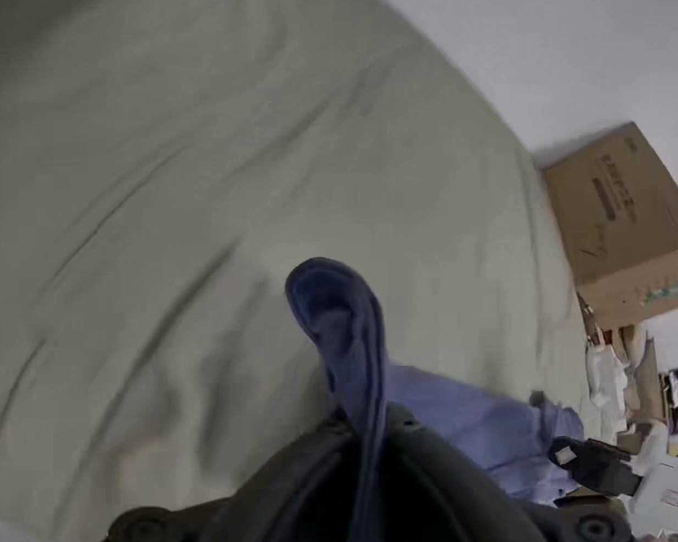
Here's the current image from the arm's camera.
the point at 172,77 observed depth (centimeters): 21.6
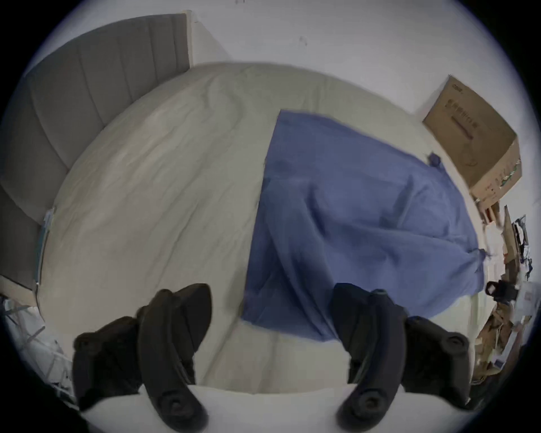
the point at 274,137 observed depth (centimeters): 21.9
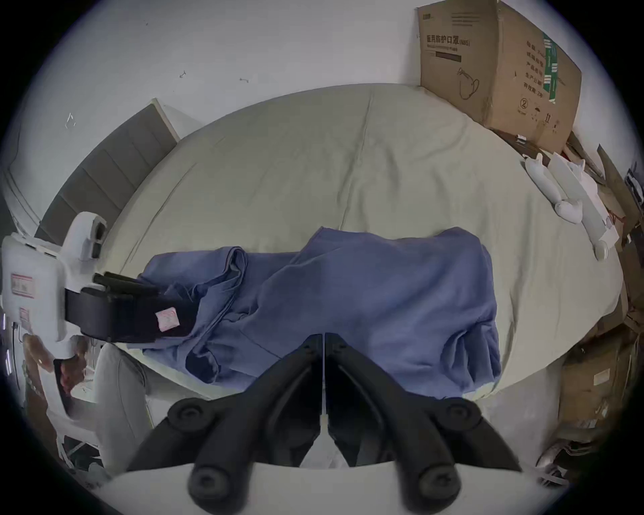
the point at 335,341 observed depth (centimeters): 9.2
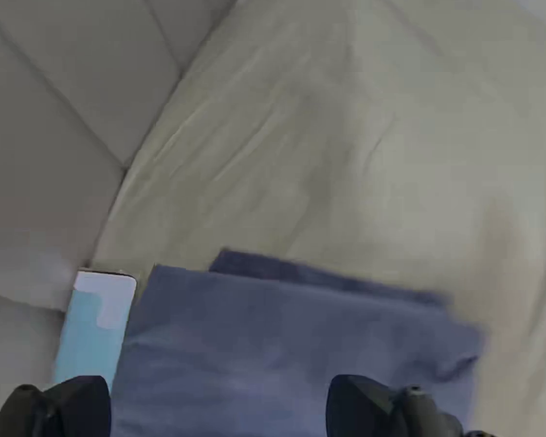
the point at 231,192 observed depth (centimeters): 24.7
